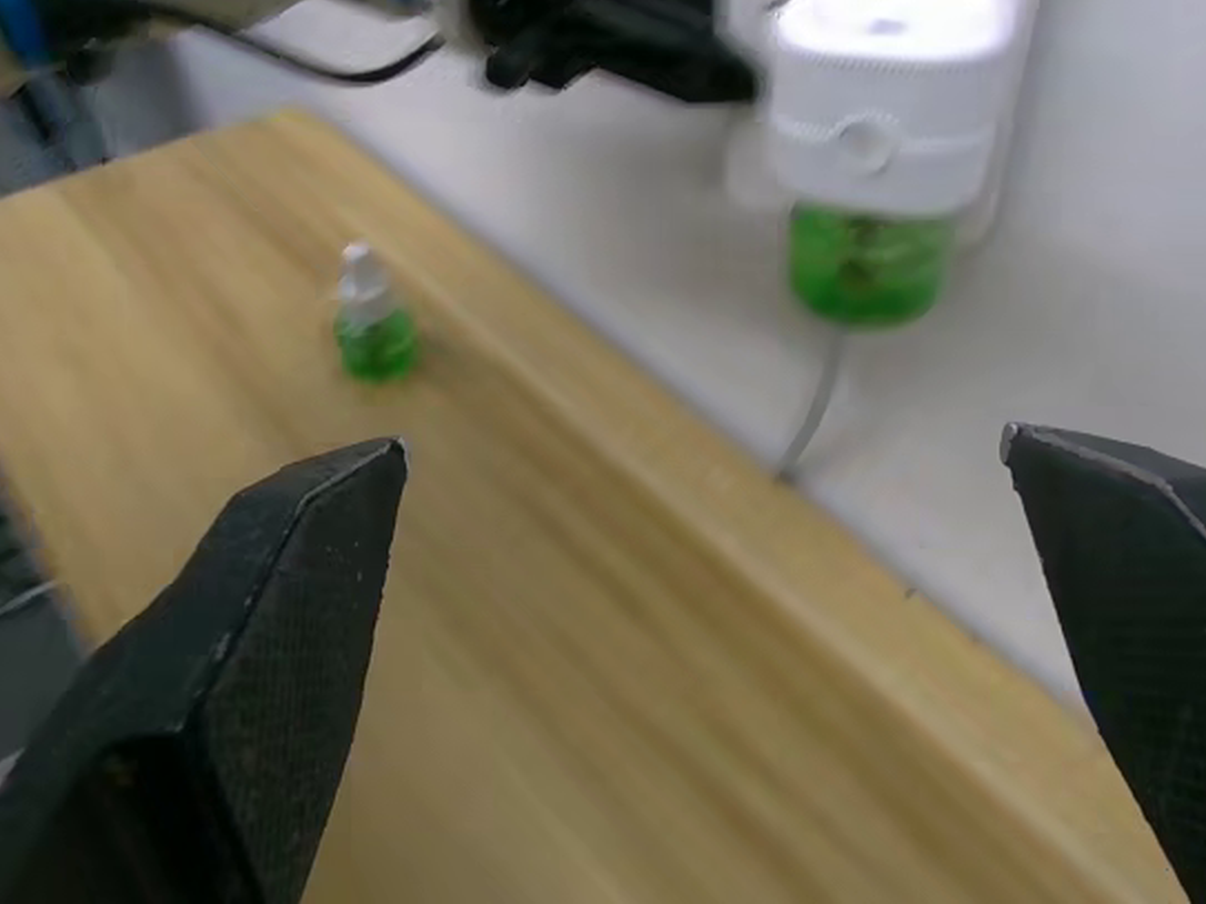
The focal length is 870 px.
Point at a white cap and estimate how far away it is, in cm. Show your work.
Location: (365, 294)
Endpoints: (348, 248), (374, 323)
Size in the image = √((374 - 348)² + (323 - 248)²) = 79 px
Real size ≈ 4.3 cm
Depth = focal length · real size / size in the image = 870 · 4.3 / 79 = 47.4 cm
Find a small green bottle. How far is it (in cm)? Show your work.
Location: (376, 336)
Endpoints: (377, 258), (377, 380)
Size in the image = 380 - 258 = 122 px
Real size ≈ 6.9 cm
Depth = focal length · real size / size in the image = 870 · 6.9 / 122 = 49.2 cm
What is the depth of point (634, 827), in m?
0.33
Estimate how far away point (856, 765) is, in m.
0.35
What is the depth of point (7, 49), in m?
0.26
